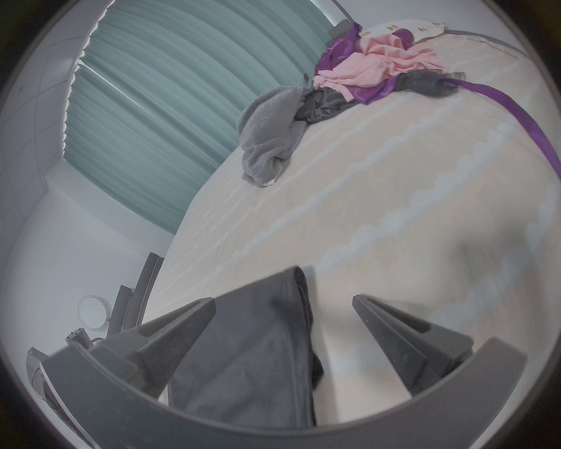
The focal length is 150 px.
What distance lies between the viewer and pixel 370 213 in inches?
4.49

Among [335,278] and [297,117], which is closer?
[335,278]

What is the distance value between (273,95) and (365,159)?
25.4 centimetres

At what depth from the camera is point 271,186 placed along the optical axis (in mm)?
265

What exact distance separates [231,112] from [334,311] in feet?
5.092

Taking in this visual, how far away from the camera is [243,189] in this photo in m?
0.363

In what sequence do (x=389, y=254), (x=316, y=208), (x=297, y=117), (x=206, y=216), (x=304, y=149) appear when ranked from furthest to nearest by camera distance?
(x=206, y=216) > (x=297, y=117) > (x=304, y=149) > (x=316, y=208) > (x=389, y=254)

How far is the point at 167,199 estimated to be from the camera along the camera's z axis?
5.779ft

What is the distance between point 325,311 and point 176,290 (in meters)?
0.455

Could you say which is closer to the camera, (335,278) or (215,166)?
(335,278)

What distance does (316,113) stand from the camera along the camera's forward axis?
27.2 cm

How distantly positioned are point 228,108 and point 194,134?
428 mm

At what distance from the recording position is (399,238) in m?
0.089

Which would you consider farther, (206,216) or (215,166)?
(215,166)

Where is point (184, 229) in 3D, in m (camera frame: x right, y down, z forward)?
(-0.537, 0.025, 0.765)

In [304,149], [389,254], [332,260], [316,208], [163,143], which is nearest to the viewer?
[389,254]

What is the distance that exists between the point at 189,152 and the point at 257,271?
5.580 ft

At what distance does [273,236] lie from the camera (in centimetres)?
18.8

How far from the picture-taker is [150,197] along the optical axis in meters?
1.678

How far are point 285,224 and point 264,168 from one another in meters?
0.113

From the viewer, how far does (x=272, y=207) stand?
0.223 meters

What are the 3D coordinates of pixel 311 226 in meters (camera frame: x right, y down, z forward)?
(0.032, 0.001, 0.153)

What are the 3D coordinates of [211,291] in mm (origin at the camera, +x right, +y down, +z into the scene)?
(-112, 110, 224)
